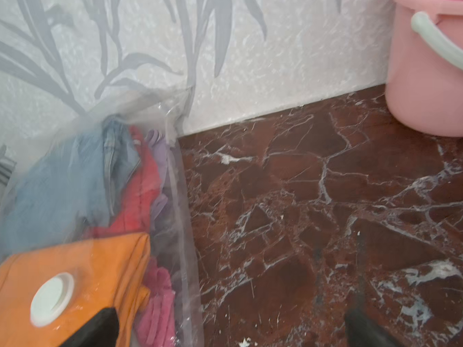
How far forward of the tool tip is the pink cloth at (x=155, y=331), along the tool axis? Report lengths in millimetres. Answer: 121mm
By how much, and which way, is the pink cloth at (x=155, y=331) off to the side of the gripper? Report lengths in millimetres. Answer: 94mm to the left
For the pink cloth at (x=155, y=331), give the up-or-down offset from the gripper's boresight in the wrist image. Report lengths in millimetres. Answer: 194mm down
